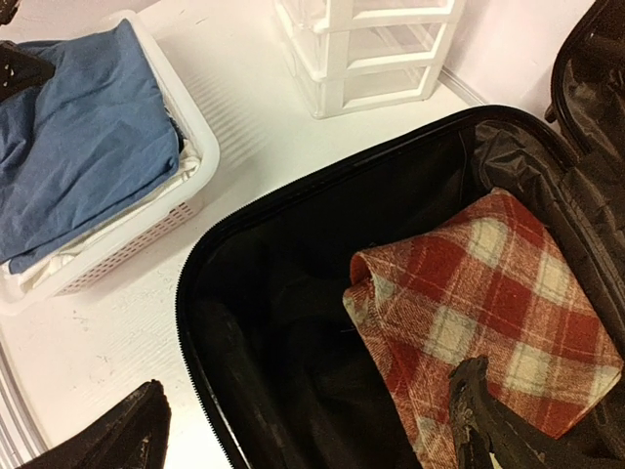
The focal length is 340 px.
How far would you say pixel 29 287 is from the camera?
0.23 meters

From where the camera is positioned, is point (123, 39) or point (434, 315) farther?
point (123, 39)

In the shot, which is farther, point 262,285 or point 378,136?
point 378,136

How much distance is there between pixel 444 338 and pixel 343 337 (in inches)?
3.44

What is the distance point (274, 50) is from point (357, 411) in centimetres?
46.7

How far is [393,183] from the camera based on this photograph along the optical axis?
28.2 centimetres

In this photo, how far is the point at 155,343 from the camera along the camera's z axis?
1.006ft

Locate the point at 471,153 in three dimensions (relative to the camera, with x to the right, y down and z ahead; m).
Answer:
(0.165, -0.081, 0.301)

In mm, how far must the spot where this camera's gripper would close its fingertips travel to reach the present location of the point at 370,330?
169

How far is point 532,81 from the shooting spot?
1.119 feet

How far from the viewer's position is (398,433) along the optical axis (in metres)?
0.25

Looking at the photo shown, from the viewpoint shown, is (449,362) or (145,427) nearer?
(145,427)

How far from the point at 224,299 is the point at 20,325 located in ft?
1.02

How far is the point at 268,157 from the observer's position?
1.237 feet

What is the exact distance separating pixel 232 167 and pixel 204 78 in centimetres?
16.3

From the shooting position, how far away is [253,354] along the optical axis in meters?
0.23

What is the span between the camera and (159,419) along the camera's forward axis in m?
0.09

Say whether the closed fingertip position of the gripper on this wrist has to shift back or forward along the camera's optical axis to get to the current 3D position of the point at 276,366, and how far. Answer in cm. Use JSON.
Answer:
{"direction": "forward", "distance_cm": 16.4}

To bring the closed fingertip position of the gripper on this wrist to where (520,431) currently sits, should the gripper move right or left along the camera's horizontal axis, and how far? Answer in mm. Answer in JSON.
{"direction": "right", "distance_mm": 50}

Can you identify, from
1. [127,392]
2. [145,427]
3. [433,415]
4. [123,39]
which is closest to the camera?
[145,427]

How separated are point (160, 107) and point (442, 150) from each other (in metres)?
0.28

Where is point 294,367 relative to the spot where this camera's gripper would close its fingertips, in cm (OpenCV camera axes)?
(-1.0, 5.7, 16.6)

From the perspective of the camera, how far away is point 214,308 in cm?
23.3

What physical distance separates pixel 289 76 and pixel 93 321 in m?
0.39

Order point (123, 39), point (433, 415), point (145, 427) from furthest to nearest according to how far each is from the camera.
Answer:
point (123, 39)
point (433, 415)
point (145, 427)

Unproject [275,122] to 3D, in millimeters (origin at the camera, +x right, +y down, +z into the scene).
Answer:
(-37, -138, 395)

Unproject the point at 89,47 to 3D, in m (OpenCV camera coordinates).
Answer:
(-0.277, -0.241, 0.322)
